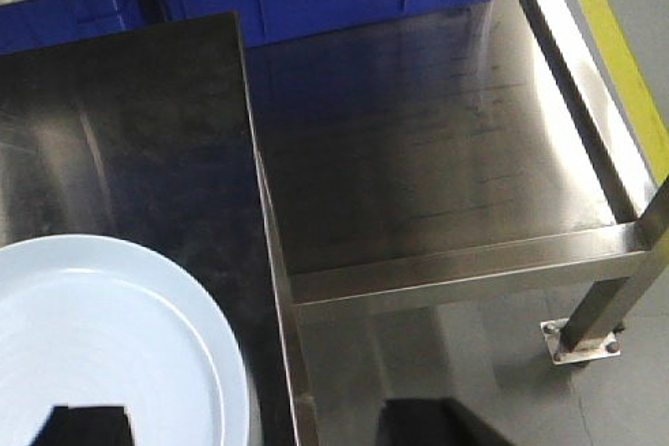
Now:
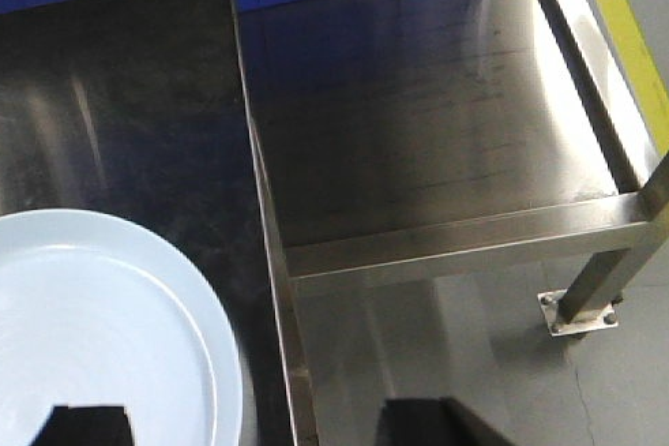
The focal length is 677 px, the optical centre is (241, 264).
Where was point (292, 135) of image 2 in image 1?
[296, 166]
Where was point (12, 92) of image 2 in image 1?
[31, 124]
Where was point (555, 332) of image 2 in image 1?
[557, 360]
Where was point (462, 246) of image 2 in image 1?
[464, 274]
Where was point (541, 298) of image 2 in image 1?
[543, 326]
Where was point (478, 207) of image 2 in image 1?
[479, 237]
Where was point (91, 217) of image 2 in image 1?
[106, 242]
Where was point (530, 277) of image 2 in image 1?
[532, 306]
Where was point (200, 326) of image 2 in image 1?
[209, 346]
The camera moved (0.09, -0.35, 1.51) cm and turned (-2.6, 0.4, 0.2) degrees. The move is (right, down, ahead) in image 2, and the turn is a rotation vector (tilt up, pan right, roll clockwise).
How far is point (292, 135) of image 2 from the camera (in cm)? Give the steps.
Match in image 1: (296, 166)
Lens distortion: small
Without the rotation = (296, 166) rotated by (2.6, -0.4, -0.2) degrees = (291, 134)
Shift in x = 291 - 292 = -1 px, too small to triangulate
Estimated depth: about 86.4 cm
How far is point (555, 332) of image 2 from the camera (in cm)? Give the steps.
Match in image 1: (557, 360)
Lens distortion: small
Without the rotation = (557, 360) rotated by (2.6, -0.4, -0.2) degrees = (550, 327)
Shift in x = 550 - 555 = -5 px, too small to triangulate
Estimated depth: about 100.1 cm
